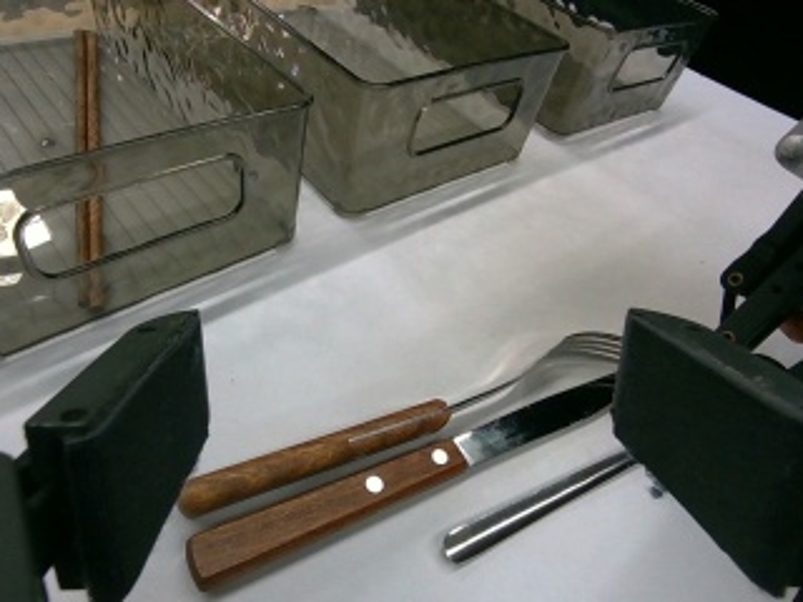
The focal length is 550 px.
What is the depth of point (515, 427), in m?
0.216
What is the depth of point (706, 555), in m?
0.197
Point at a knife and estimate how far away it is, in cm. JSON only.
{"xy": [365, 497], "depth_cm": 18.2}
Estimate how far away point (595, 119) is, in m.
0.398
